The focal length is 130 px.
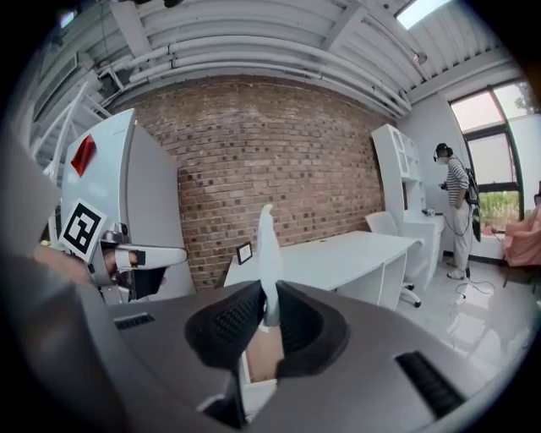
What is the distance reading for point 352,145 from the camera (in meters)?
1.230

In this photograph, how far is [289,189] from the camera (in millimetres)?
1054

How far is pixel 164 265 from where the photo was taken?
151 mm

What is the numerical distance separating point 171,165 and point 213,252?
0.701 metres

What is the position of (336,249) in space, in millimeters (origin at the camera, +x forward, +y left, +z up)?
(815, -444, -214)

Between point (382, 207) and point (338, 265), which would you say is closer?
point (338, 265)

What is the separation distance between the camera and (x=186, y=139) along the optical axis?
0.844m

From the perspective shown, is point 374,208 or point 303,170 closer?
point 303,170

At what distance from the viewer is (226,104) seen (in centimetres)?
90.1

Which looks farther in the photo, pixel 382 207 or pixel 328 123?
pixel 382 207

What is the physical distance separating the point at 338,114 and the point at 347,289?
1875 mm

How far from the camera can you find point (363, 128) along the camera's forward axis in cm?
129.0

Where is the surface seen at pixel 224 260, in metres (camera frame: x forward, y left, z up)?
(0.947, 0.374, -0.324)

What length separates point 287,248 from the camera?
1.002m

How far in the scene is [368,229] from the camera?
1313 millimetres

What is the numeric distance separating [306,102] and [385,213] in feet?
4.952

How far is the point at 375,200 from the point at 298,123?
1267mm
